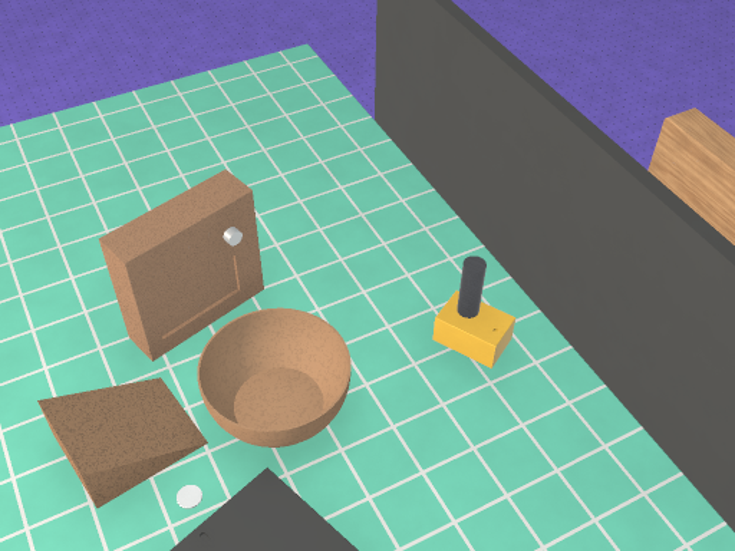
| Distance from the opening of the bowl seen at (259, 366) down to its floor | 61 mm |
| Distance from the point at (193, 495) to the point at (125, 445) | 76 mm |
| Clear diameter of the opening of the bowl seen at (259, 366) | 138 mm |
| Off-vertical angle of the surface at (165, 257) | 0° |
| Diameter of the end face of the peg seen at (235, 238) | 16 mm |
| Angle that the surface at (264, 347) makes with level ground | 58° |
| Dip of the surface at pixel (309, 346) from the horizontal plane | 63° |
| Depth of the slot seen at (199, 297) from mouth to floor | 4 mm |
